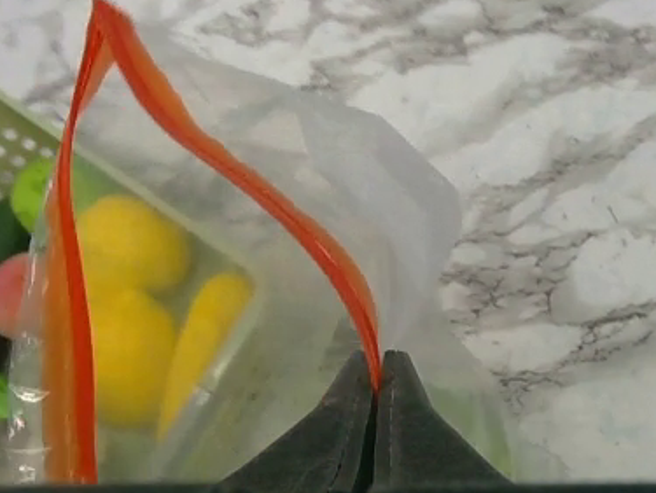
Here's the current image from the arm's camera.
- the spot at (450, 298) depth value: 0.391 m
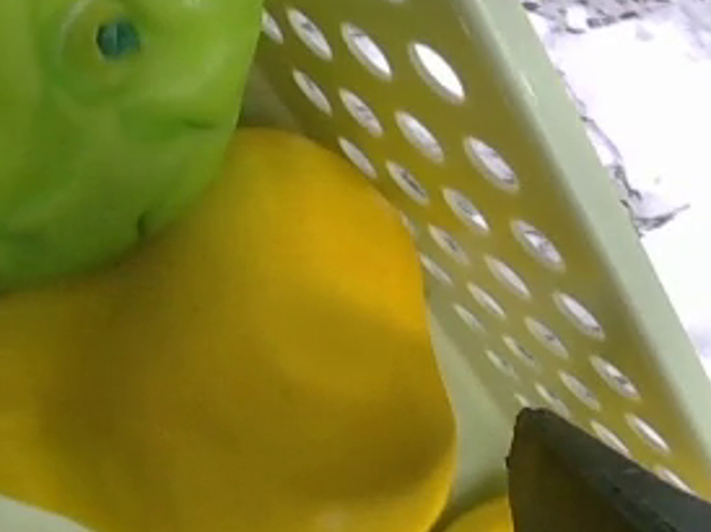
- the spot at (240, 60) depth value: 0.115 m
